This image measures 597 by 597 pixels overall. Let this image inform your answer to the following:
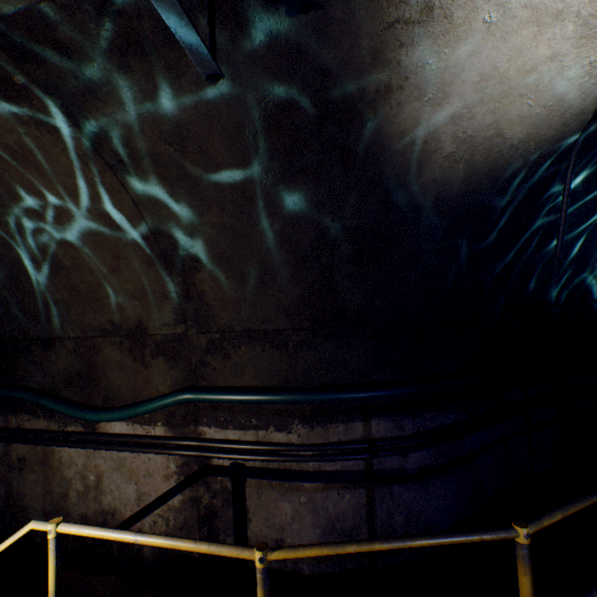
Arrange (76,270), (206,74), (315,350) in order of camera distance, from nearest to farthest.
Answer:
(206,74), (315,350), (76,270)

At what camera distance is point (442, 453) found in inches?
120

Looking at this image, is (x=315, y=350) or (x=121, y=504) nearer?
(x=315, y=350)

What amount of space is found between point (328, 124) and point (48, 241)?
110 inches

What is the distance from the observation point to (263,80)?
1.67m

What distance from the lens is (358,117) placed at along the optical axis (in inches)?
73.8

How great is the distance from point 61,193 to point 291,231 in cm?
192

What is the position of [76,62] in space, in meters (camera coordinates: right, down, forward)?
(-1.21, -1.29, 1.62)

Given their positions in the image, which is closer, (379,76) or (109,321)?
(379,76)

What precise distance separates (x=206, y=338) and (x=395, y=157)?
2.29 metres

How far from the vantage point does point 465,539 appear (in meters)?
1.48

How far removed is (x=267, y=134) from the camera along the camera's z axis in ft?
6.31

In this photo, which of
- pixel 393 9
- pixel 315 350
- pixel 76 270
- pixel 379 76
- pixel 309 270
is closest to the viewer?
pixel 393 9

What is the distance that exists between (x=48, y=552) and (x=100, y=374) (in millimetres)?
2201

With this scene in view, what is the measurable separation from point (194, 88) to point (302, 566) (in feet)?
12.7

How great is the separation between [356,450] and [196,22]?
10.7 feet

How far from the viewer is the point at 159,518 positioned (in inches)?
123

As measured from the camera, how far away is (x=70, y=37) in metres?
1.52

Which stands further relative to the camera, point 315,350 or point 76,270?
point 76,270

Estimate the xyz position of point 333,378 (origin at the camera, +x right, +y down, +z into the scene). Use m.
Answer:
(0.33, 0.75, 2.81)

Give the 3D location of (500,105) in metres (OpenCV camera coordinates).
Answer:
(1.30, -1.24, 1.92)

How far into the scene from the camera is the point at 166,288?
2.90 m

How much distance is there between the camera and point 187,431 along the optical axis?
10.1 ft
